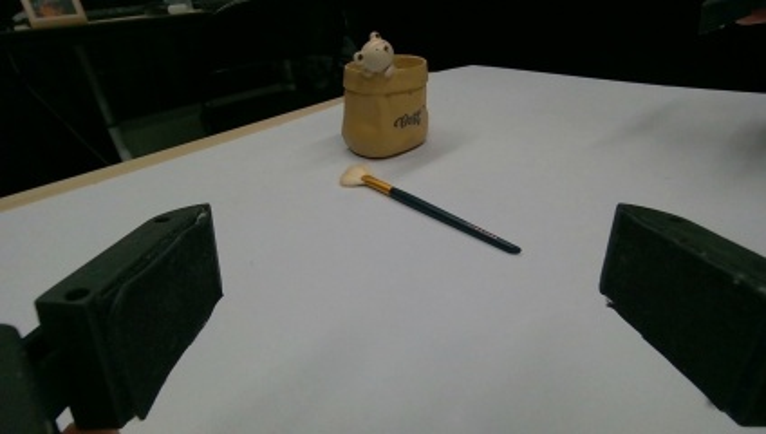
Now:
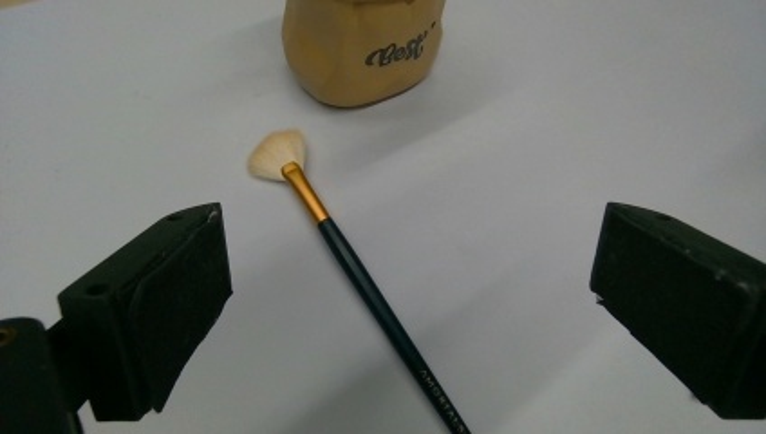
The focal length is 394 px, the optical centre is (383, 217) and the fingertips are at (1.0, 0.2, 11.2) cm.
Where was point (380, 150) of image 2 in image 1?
[410, 169]
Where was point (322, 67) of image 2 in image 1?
[370, 133]
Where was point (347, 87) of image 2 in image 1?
[385, 141]
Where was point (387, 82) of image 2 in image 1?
[405, 138]
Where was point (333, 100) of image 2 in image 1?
[378, 151]
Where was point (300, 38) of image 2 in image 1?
[357, 123]
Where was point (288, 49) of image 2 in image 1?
[346, 136]
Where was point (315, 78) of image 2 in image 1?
[365, 143]
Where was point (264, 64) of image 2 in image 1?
[333, 151]
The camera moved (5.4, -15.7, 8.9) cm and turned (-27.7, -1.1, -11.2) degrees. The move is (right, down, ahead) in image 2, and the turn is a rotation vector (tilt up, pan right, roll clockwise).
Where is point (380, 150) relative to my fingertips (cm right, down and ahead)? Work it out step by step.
Match in image 1: (410, 169)
Lens distortion: small
Without the rotation = (410, 169) rotated by (27.7, 1.1, 11.2) degrees = (456, -45)
Parallax in y = -45 − 150 = -195 px
Pixels from centre = -45 − 217 = -262 px
Depth = (focal length × move down − pixels from centre × move ahead) / parallax = (394 × (-15.7) − (-262) × 8.9) / (-195) = (-6185.8 − (-2331.8)) / (-195) = -3854 / (-195) = 19.8 cm
Right of the camera = (x − centre x) × depth / focal length = (380 − 383) × 19.8 / 394 = -0.2 cm
Down from the camera = (y − centre y) × depth / focal length = (150 − 217) × 19.8 / 394 = -3.4 cm
From the fingertips = (right, down, depth) − fingertips = (-0.2, -3.4, 19.8) − (1.0, 0.2, 11.2) = (-1.2, -3.6, 8.6) cm
Between the fingers? no
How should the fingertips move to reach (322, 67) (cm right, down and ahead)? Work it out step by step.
Match in image 1: (370, 133)
Lens distortion: small
Without the rotation = (370, 133) rotated by (27.7, 1.1, 11.2) degrees = (419, -109)
Parallax in y = -109 − 67 = -176 px
Pixels from centre = -109 − 217 = -326 px
Depth = (focal length × move down − pixels from centre × move ahead) / parallax = (394 × (-15.7) − (-326) × 8.9) / (-176) = (-6185.8 − (-2901.4)) / (-176) = -3284.4 / (-176) = 18.7 cm
Right of the camera = (x − centre x) × depth / focal length = (322 − 383) × 18.7 / 394 = -2.9 cm
Down from the camera = (y − centre y) × depth / focal length = (67 − 217) × 18.7 / 394 = -7.1 cm
From the fingertips = (right, down, depth) − fingertips = (-2.9, -7.1, 18.7) − (1.0, 0.2, 11.2) = (-3.9, -7.3, 7.5) cm
Between the fingers? no
